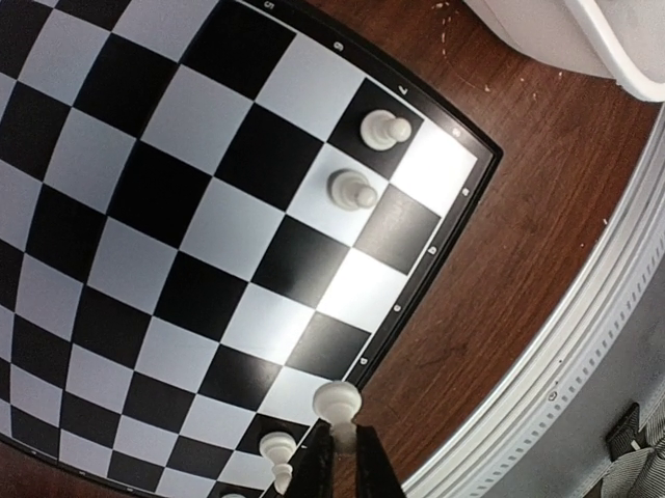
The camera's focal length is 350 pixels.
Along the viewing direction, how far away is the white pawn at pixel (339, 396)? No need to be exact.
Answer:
Around 10 centimeters.
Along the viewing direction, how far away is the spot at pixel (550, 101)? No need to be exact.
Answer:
Around 17 centimeters.
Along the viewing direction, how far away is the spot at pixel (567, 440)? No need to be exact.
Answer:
Around 31 centimeters.
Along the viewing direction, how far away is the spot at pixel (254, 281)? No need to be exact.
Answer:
Around 14 centimeters.
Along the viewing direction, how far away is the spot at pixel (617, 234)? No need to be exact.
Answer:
Around 23 centimeters.
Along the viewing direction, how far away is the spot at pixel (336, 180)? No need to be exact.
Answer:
Around 13 centimeters.
